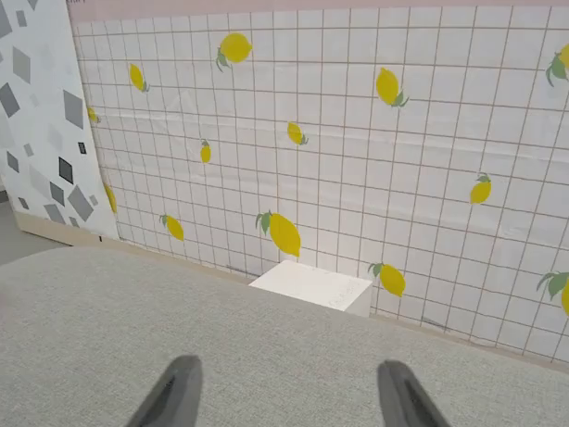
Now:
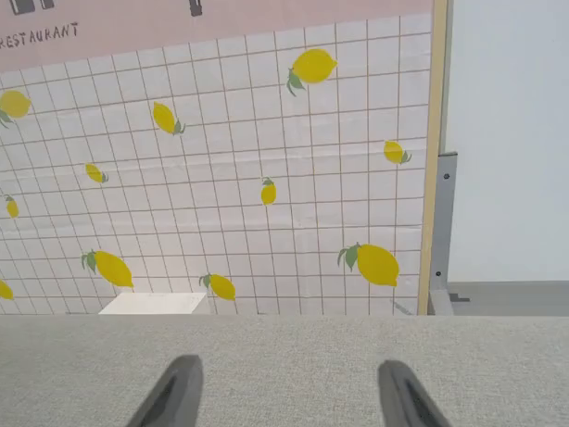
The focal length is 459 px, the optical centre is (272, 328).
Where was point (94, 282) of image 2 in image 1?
[262, 244]
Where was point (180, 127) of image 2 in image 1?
[402, 100]
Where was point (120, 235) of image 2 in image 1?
[302, 202]
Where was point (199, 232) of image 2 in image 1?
[386, 216]
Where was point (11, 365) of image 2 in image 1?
[208, 340]
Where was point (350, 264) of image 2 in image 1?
[552, 292]
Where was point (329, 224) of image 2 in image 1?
[542, 241]
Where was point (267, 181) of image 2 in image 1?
[483, 177]
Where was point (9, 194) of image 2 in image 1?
[206, 139]
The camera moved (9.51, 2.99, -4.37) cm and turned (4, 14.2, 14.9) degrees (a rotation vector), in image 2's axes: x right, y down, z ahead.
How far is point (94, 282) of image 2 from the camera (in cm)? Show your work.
Match in image 1: (262, 244)
Lens distortion: small
With the camera's turn undone = (262, 244) rotated by (-4, -14.2, -14.9) degrees = (129, 294)
Shift in x = 129 − 94 = 35 px
Pixels from centre = 129 − 272 = -143 px
Depth = (focal length × move right − pixels from centre × move ahead) ÷ shift = (459 × 9.51 − (-143) × (-4.37)) ÷ 35 = (4365.09 − 624.91) ÷ 35 = 3740.18 ÷ 35 = 106.9 cm
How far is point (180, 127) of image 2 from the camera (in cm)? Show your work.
Match in image 1: (402, 100)
Lens distortion: small
With the camera's turn undone = (402, 100) rotated by (-4, -14.2, -14.9) degrees = (229, 133)
Shift in x = 229 − 180 = 49 px
Pixels from centre = 229 − 272 = -43 px
Depth = (focal length × move right − pixels from centre × move ahead) ÷ shift = (459 × 9.51 − (-43) × (-4.37)) ÷ 49 = (4365.09 − 187.91) ÷ 49 = 4177.18 ÷ 49 = 85.2 cm
